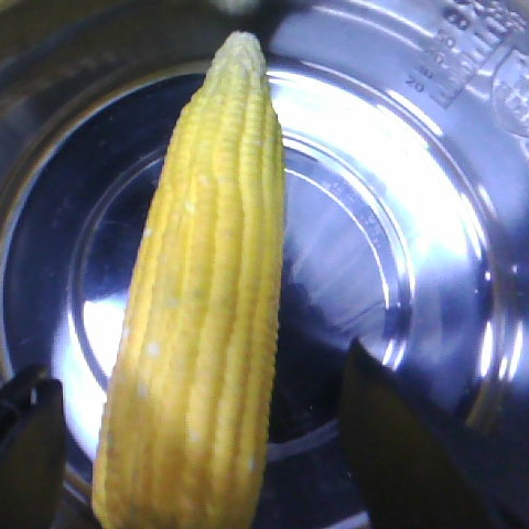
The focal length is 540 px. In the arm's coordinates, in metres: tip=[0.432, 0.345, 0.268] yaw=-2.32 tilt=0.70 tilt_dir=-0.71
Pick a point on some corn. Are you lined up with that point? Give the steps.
Corn: at (181, 456)
Spot straight below the gripper: (202, 400)
Gap right in the image: about -0.005 m
Gap up in the image: about -0.011 m
Image right, in the arm's axes = (cos(yaw), sin(yaw)) = (cos(-2.32), sin(-2.32)) = (-0.681, -0.732)
Image up, in the arm's axes = (-sin(yaw), cos(yaw)) = (0.732, -0.681)
Move = gap right * image right + gap up * image up = -0.005 * (-0.681, -0.732) + (-0.011) * (0.732, -0.681) = (-0.005, 0.011) m
New position = tip + move = (0.432, 0.345) + (-0.005, 0.011) = (0.427, 0.356) m
Distance to move = sqrt((-0.005)^2 + 0.011^2) = 0.012 m
Lined up (within 0.02 m)? 0.012 < 0.02, so yes
